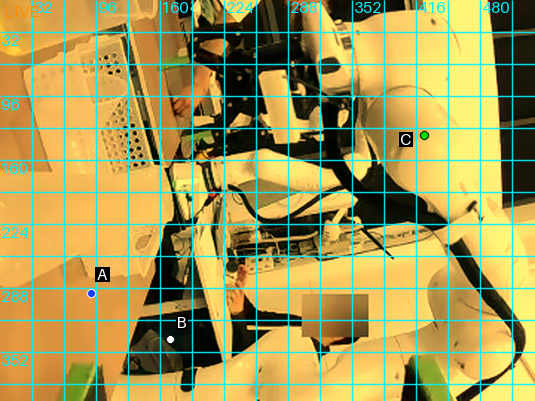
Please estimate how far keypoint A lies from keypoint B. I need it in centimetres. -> Straight line: 191.0 cm.
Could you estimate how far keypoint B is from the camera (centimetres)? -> It's about 245.7 cm away.
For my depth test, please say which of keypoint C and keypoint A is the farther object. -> Keypoint A, it's more distant.
